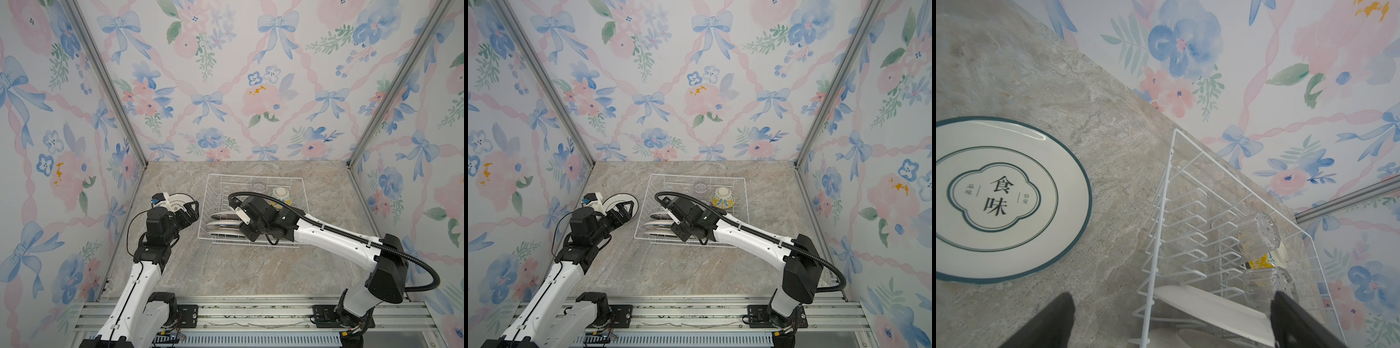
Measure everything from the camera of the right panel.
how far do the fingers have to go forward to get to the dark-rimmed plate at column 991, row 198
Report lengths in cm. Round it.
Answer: 14 centimetres
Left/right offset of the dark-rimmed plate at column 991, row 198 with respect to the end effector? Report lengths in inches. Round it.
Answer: left 8 inches
